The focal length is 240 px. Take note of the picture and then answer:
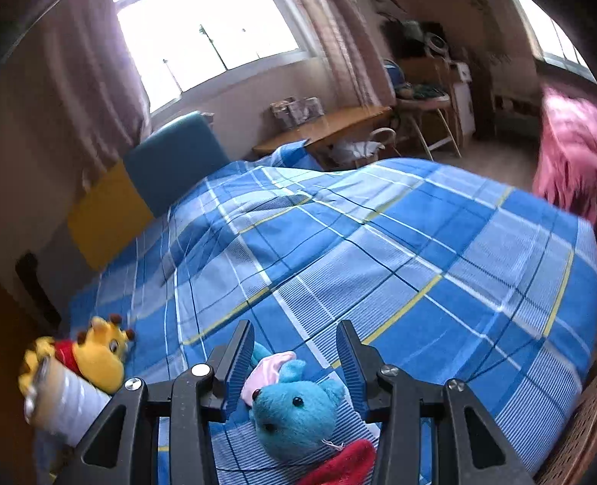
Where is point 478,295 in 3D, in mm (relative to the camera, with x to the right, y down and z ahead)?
(197, 53, 196)

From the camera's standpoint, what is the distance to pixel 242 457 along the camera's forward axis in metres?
0.154

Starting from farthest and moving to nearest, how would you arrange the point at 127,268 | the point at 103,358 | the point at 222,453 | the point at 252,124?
the point at 252,124 > the point at 127,268 > the point at 103,358 > the point at 222,453

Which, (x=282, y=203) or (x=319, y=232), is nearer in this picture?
(x=319, y=232)

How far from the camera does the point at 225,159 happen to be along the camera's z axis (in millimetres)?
863

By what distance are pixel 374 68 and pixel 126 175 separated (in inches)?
55.14

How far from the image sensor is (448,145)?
4.563 feet

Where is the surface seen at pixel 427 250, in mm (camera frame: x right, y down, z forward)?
(170, 7, 275)

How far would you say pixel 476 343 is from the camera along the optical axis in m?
0.160

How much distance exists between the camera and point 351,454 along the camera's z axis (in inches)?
4.59

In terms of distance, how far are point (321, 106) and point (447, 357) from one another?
1.417 meters

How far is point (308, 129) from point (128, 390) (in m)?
1.112

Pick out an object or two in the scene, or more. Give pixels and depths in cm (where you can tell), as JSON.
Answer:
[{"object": "red soft toy", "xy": [338, 469]}, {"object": "yellow plush toy", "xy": [98, 355]}, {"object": "white tub", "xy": [60, 408]}, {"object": "checked bedspread", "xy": [414, 264], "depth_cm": 26.8}, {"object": "blue teddy", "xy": [296, 412], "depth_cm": 14.0}]

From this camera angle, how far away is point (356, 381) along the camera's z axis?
0.243 ft

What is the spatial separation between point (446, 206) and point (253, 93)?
1177 millimetres

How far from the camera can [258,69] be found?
105.1 centimetres

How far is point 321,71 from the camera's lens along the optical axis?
1171 millimetres

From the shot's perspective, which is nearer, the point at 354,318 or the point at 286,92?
the point at 354,318
